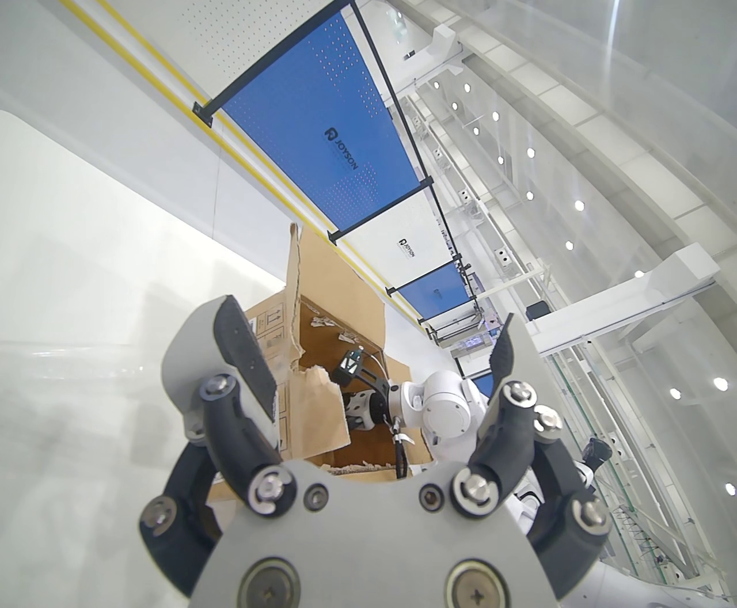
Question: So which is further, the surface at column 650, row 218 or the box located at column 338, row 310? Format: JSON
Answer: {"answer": "surface at column 650, row 218"}

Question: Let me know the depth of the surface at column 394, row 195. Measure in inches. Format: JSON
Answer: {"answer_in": 104.0}

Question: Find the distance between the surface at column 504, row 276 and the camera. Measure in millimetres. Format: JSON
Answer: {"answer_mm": 7801}

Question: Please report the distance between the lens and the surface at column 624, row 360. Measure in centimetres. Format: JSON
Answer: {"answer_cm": 722.9}

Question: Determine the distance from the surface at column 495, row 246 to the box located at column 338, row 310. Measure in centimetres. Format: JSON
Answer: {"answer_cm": 848.7}

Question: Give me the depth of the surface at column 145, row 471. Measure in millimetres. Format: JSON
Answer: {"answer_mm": 282}

